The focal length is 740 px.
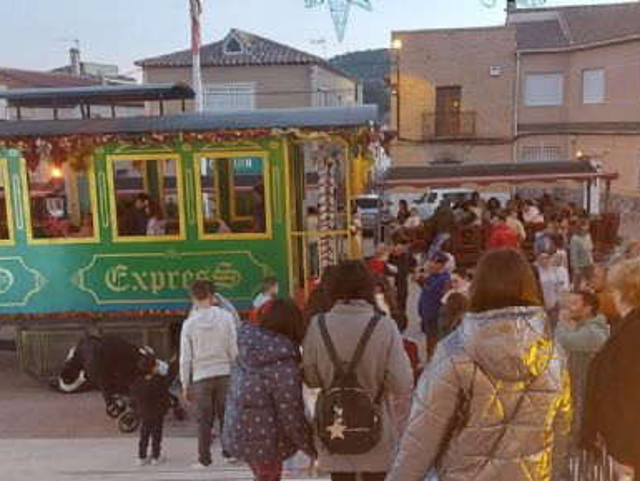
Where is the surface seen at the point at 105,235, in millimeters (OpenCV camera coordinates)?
(-2742, -64, 9396)

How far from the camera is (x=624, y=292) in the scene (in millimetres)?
3244

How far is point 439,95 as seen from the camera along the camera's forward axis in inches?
1155

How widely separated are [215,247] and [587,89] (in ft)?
74.5

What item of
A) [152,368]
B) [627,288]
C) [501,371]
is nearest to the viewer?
[501,371]

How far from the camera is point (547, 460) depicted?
2.84 meters

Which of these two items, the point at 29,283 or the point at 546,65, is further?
the point at 546,65

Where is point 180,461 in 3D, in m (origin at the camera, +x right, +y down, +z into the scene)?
(-1.23, 1.95, 6.50)

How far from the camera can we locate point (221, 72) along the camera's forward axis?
32.9 metres

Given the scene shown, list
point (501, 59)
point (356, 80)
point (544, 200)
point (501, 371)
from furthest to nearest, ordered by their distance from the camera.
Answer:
1. point (356, 80)
2. point (501, 59)
3. point (544, 200)
4. point (501, 371)

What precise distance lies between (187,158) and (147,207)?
3.99 feet

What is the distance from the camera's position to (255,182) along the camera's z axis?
1369 centimetres

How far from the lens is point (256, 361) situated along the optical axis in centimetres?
392

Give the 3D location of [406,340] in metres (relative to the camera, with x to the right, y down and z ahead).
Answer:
(0.73, 0.85, 6.30)

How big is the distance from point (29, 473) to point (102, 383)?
1.06 metres

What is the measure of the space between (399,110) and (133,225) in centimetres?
2093

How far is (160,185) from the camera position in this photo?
1157cm

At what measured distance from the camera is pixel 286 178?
9189mm

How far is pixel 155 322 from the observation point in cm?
947

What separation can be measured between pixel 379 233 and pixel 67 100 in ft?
27.0

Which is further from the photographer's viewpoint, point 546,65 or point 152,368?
point 546,65

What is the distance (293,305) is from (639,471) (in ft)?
5.94
